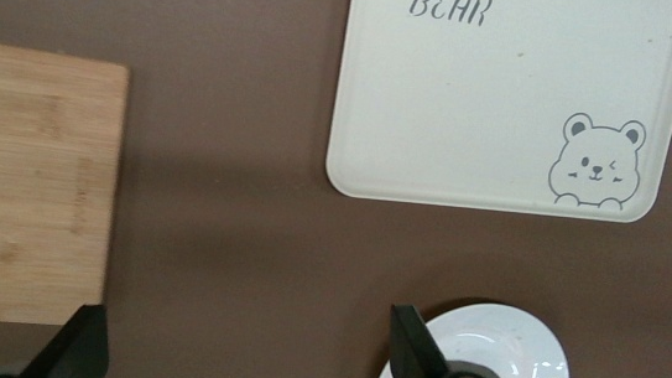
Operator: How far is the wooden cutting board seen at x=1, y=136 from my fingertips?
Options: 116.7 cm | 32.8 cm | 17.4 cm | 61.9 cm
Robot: 32.8 cm
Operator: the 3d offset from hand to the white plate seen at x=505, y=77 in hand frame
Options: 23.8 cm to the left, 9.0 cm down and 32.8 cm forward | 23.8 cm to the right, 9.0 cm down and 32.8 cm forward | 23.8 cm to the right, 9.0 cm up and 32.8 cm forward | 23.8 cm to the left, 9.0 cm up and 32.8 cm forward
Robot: 23.8 cm to the right, 9.0 cm up and 32.8 cm forward
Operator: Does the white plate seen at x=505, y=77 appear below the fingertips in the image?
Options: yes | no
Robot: no
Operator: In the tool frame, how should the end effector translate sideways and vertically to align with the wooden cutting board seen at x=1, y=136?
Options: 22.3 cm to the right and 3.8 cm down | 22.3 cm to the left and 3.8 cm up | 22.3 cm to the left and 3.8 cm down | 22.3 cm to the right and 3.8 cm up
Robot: 22.3 cm to the left and 3.8 cm up
